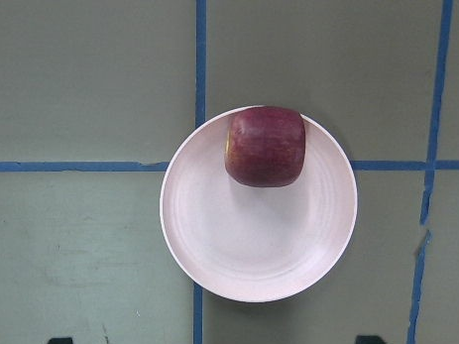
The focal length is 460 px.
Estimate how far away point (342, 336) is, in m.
0.516
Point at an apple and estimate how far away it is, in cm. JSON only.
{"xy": [265, 153], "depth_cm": 39.8}
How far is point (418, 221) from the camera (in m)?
0.490
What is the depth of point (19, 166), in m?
0.482
